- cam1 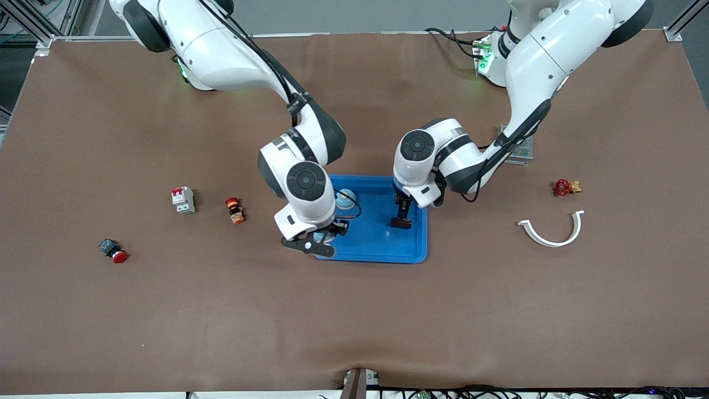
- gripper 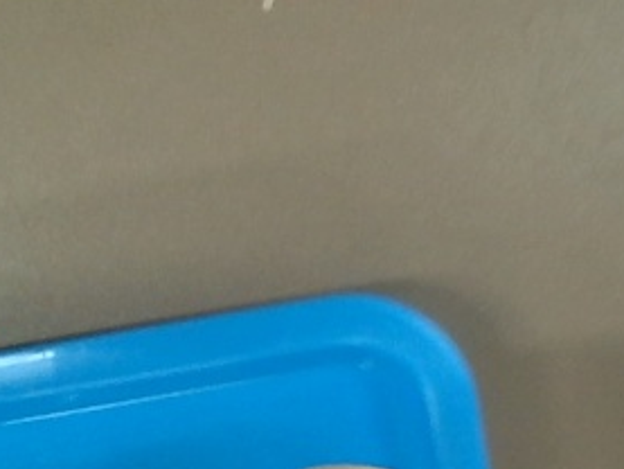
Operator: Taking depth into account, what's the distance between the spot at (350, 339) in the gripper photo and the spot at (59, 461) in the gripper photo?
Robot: 11 cm
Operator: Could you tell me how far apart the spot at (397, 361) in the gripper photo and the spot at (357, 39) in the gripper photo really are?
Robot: 10 cm
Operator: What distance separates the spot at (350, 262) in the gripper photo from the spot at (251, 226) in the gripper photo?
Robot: 3 cm
